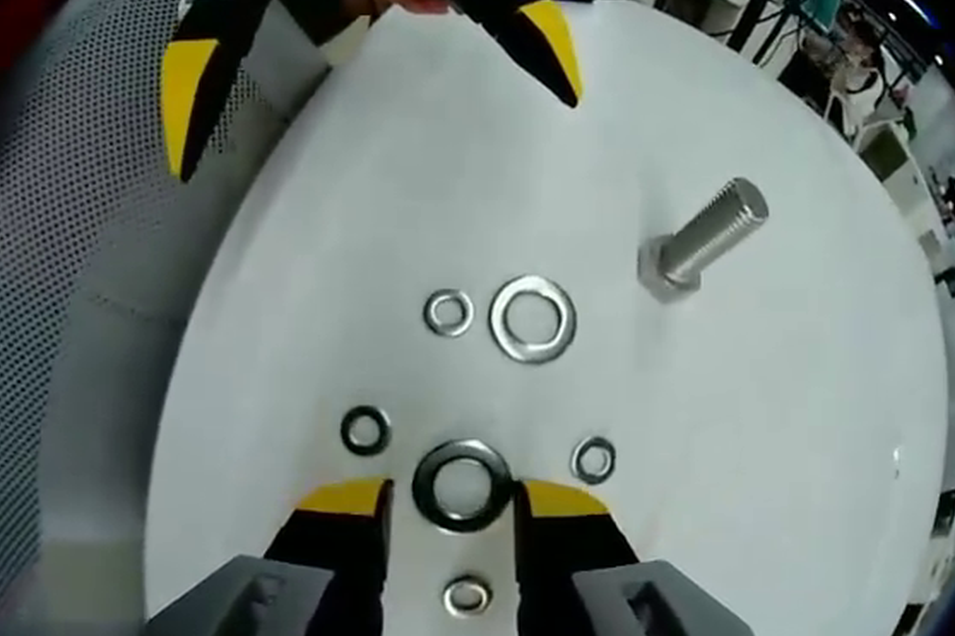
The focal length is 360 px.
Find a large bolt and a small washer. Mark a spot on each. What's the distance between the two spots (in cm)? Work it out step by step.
Large bolt: pixel (673, 260), depth: about 12.7 cm
Small washer: pixel (445, 329), depth: about 14.0 cm
Gap across the image: about 9.9 cm
Depth gap = 14.0 - 12.7 = 1.3 cm
Total distance = sqrt(gap across the image^2 + depth gap^2) = sqrt(9.9^2 + 1.3^2) = 10.0 cm
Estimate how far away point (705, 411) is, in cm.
12.8
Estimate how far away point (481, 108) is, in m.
0.176
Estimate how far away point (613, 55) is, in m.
0.201
